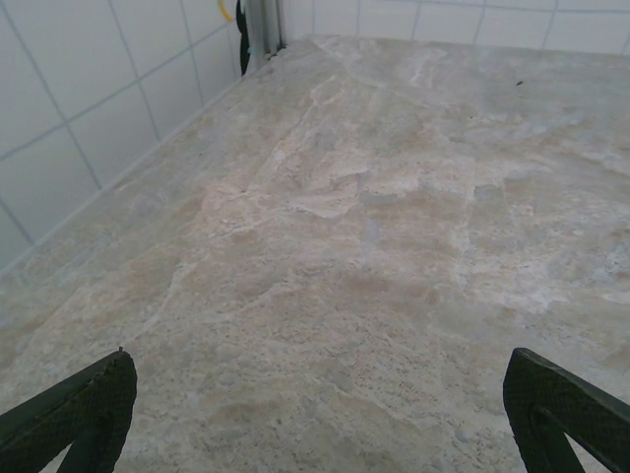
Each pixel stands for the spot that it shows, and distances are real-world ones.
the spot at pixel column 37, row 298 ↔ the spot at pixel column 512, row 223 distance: 25.7 cm
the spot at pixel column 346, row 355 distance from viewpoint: 16.3 cm
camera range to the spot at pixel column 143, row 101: 35.1 cm
